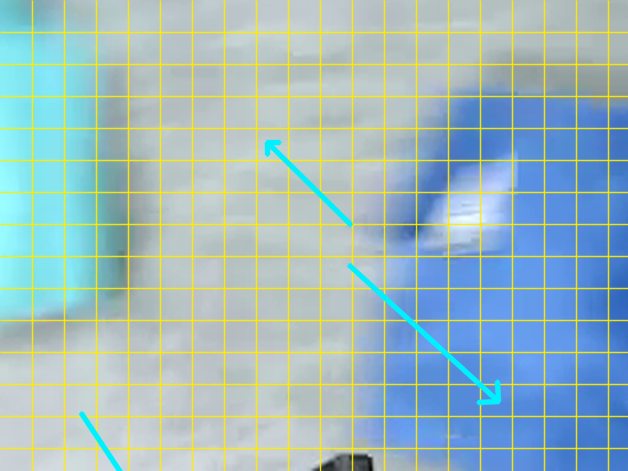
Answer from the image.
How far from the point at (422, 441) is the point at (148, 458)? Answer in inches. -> Estimated: 2.9 inches.
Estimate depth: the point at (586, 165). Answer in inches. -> Roughly 10.4 inches.
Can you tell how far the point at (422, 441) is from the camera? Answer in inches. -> Maybe 10.8 inches.
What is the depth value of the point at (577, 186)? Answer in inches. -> The camera is 10.4 inches from the point at (577, 186).
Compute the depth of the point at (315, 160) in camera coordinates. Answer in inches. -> Approximately 10.7 inches.
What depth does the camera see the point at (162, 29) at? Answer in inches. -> Its depth is about 10.8 inches.
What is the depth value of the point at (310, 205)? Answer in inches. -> Roughly 10.8 inches from the viewpoint.
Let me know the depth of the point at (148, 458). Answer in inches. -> The camera is 11.1 inches from the point at (148, 458).
